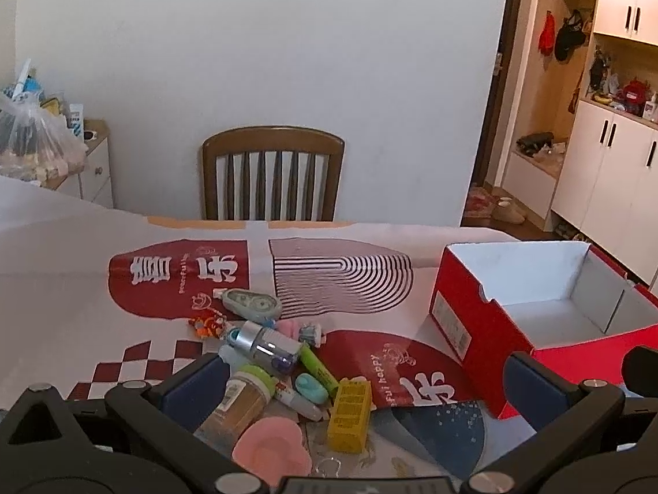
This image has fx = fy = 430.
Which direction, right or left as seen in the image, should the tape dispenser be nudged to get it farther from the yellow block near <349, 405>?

Left

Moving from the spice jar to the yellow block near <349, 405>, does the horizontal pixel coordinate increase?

Yes

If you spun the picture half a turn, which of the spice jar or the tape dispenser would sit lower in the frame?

The tape dispenser

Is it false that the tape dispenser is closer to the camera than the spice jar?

Yes

